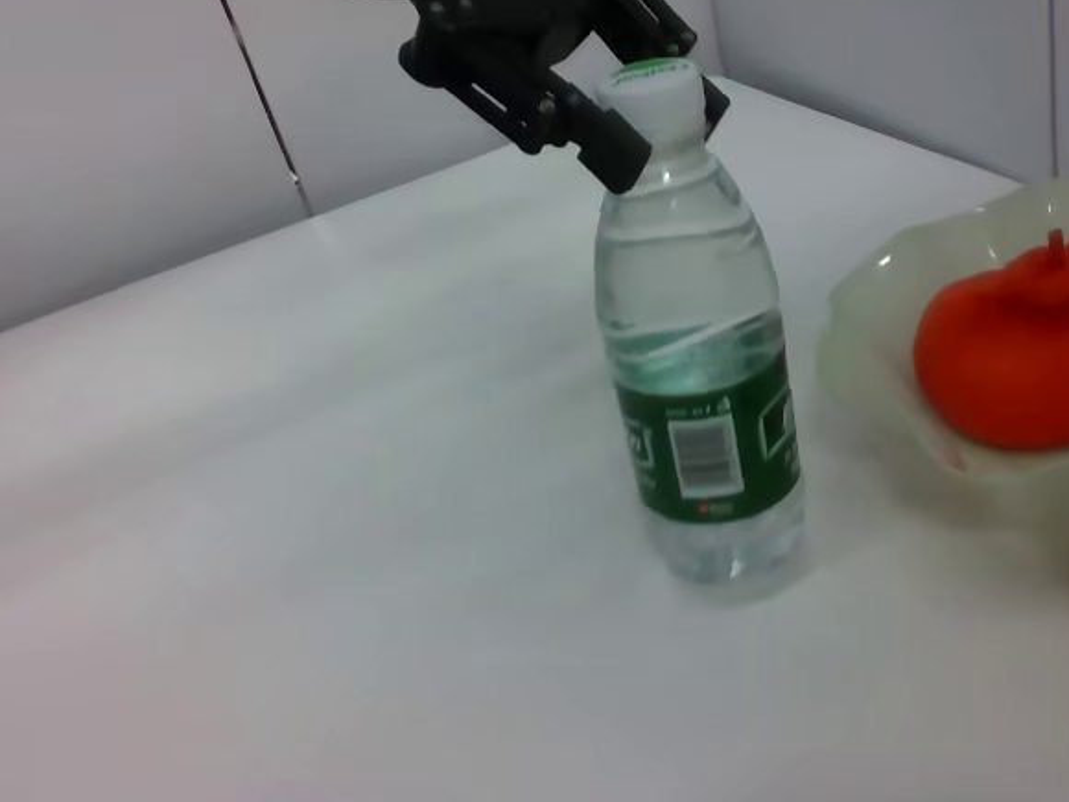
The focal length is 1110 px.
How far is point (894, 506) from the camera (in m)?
0.432
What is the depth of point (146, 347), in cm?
70.9
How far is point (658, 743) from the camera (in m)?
0.361
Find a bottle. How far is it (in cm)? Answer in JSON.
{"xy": [686, 284], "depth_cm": 35.2}
